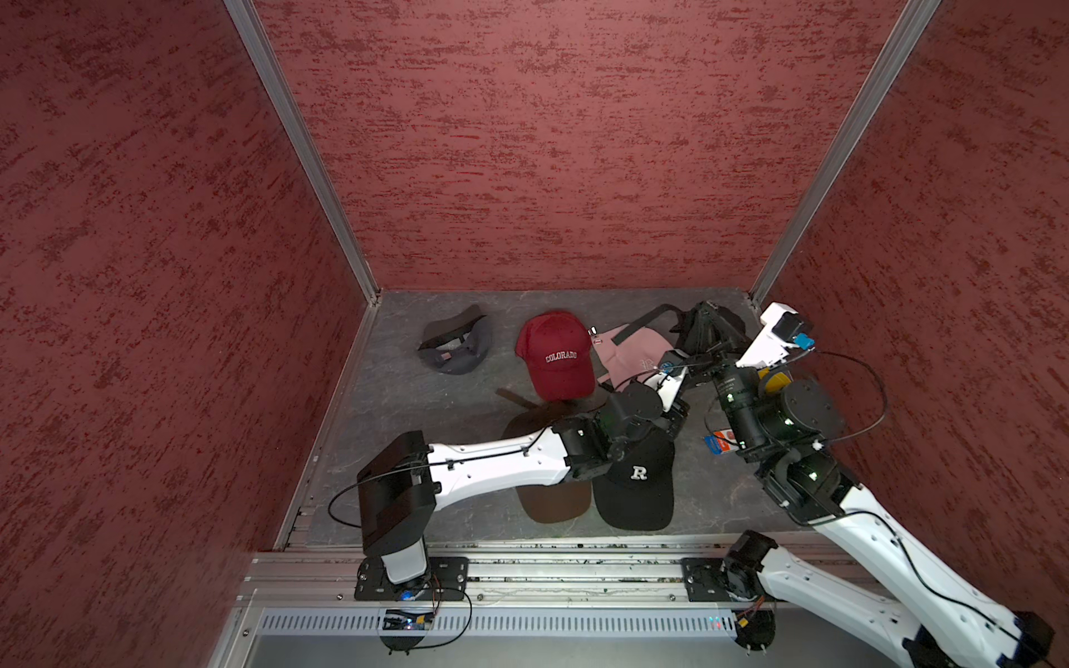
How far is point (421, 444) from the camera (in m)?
0.46
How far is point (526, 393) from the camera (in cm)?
102.4
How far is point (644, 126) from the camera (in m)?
0.87
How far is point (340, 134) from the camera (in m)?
0.90
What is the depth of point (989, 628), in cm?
39.6
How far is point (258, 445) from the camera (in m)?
0.78
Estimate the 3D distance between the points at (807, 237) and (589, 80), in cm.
68.6
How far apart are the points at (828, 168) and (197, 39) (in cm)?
125.0
